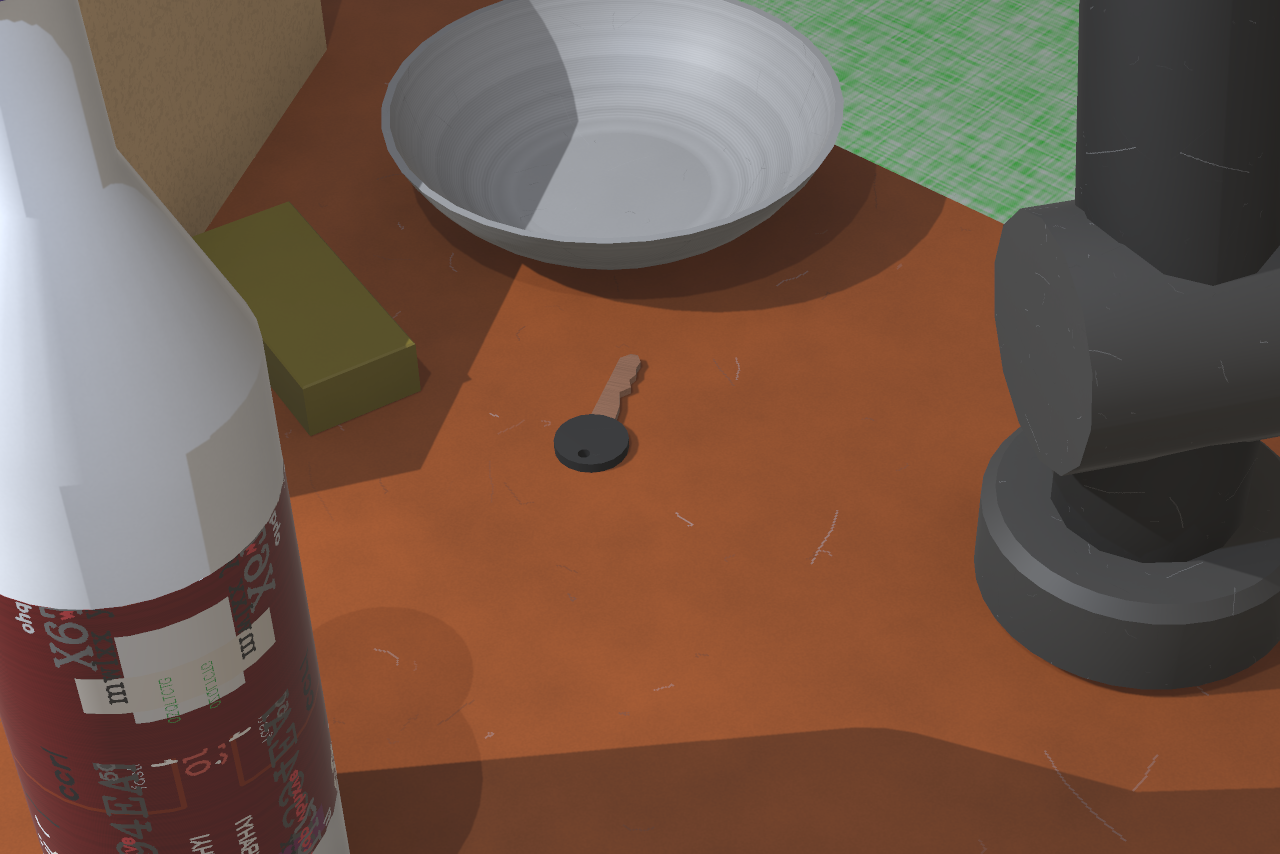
Depth to the block seen at (313, 319), please. (in m)
Approximately 0.764 m
Distance to the point at (761, 32) exceeds distance to the key seen at (599, 428) by how much? (in m)
Approximately 0.115 m
From the camera's point of view, is the bowl seen at (612, 125) more than 0.7 m away? Return a boolean.
True
The bowl seen at (612, 125) is how far from the block seen at (313, 319)? (in m)
Approximately 0.167 m
Say how far the key seen at (599, 428) is from the point at (761, 32). (in m)
Approximately 0.196 m
Estimate the true distance between the point at (441, 206) and the point at (1039, 633). (in m)
Approximately 0.255 m
What is the distance between the camera and the point at (386, 349)? (in m)
Approximately 0.752 m
